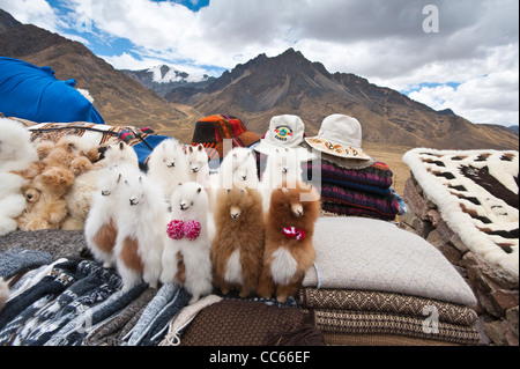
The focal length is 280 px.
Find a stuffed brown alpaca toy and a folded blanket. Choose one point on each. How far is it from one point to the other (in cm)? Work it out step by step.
Stuffed brown alpaca toy: at (289, 240), depth ≈ 66.8 cm
Folded blanket: at (385, 303), depth ≈ 68.0 cm
Gap across the image ≈ 28.2 cm
Depth gap = 68.0 − 66.8 = 1.2 cm
Straight-line distance = √(gap across the image² + depth gap²) = √(28.2² + 1.2²) = 28.2 cm
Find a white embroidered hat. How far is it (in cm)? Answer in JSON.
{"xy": [340, 138], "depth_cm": 112.8}
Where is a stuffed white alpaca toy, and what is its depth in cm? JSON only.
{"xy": [188, 241], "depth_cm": 65.9}
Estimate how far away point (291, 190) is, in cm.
65.5
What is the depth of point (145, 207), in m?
0.672
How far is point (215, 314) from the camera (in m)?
0.629
